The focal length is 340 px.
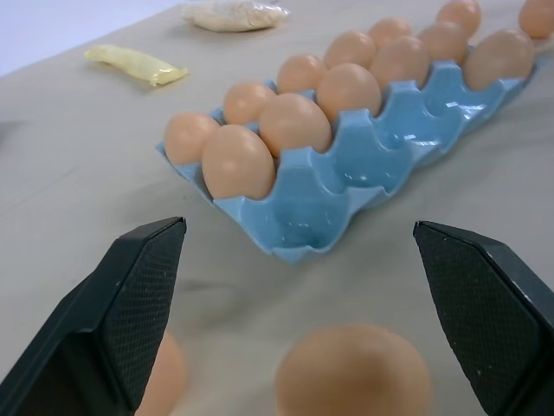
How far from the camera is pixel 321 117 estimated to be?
0.642ft

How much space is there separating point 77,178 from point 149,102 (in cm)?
12.7

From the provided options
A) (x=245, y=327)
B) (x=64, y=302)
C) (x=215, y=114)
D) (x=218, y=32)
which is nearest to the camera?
(x=64, y=302)

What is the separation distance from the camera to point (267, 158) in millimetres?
183

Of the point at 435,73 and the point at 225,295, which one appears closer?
the point at 225,295

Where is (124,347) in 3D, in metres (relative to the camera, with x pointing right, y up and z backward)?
(-0.028, -0.026, -0.063)

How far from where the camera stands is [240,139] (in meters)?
0.181

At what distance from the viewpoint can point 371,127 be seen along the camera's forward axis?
0.628 feet

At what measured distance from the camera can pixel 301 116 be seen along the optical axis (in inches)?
7.41

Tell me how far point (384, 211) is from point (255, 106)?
0.103 metres

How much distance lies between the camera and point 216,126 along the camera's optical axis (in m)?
0.212

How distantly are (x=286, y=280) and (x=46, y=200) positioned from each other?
199 mm

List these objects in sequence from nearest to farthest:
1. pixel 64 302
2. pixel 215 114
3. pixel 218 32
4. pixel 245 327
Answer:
pixel 64 302 → pixel 245 327 → pixel 215 114 → pixel 218 32

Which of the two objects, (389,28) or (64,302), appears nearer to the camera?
(64,302)

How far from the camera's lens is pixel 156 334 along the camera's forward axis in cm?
7.8

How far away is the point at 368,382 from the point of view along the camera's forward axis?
0.098 m

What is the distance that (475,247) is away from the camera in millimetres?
75

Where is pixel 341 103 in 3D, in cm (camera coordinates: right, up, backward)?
(3.9, 6.4, -20.5)

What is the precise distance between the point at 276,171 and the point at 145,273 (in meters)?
0.125

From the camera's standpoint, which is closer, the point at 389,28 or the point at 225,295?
the point at 225,295

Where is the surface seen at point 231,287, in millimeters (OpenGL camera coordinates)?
(-23, -40, -177)

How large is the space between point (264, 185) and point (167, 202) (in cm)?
8.5

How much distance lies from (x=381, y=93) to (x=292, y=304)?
0.153 meters
